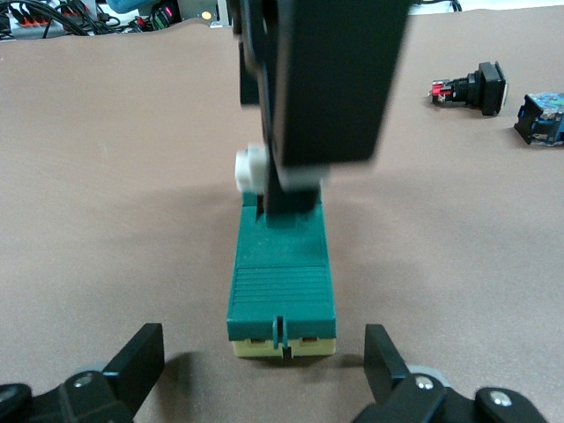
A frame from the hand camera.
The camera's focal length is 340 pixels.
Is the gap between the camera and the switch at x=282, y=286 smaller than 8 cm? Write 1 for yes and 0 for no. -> 0
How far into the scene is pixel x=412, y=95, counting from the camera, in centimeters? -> Depth: 35.8 cm.
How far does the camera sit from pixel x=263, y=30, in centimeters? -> Its depth is about 11.6 cm.
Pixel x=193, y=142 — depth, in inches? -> Roughly 11.8 in from the viewpoint.
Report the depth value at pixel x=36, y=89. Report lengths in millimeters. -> Depth: 420 mm.
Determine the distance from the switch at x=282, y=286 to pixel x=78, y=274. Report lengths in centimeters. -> About 12.4 cm apart.
